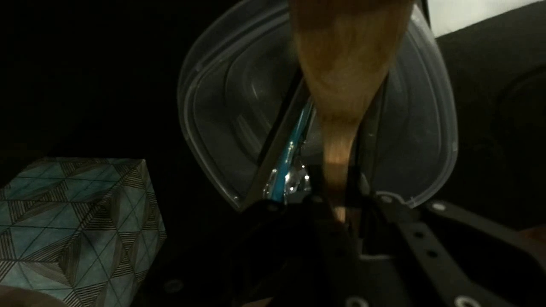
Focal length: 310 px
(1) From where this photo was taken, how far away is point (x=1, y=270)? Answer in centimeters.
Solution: I'd estimate 21.4cm.
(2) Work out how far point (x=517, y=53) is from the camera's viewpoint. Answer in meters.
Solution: Close to 0.235m.
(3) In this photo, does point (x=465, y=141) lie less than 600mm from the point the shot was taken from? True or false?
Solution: True.
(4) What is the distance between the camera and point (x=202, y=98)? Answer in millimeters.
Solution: Close to 202mm.
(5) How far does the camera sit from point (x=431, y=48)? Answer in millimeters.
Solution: Point (x=431, y=48) sits about 166mm away.
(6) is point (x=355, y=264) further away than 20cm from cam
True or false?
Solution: False.
